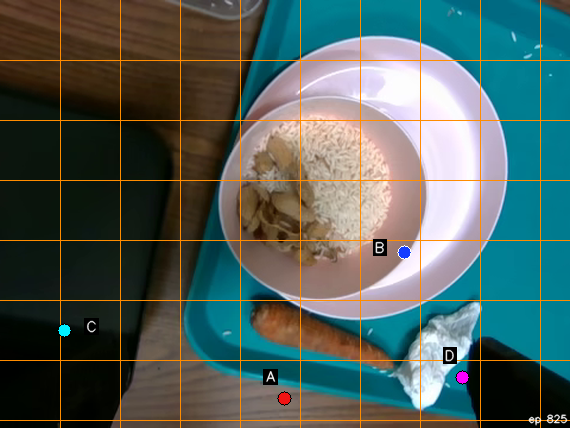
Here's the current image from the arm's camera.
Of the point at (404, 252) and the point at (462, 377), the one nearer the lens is the point at (404, 252).
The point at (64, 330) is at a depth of 27.4 centimetres.
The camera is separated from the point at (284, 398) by 31.3 centimetres.
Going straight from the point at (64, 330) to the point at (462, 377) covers 31.5 centimetres.
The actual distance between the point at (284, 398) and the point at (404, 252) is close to 16.8 centimetres.
